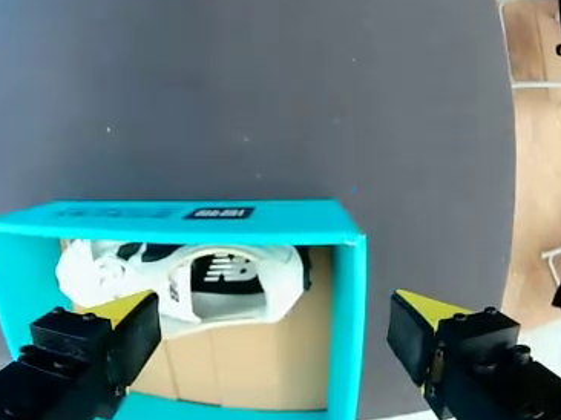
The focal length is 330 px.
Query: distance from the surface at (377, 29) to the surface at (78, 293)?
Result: ~440 millimeters
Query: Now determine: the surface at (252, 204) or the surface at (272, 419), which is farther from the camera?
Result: The surface at (272, 419)
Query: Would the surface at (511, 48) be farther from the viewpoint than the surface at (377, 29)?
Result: Yes
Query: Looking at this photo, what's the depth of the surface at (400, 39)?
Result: ~305 millimeters
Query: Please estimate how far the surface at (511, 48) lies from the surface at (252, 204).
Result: ~1313 millimeters
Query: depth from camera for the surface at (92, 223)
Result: ~238 millimeters
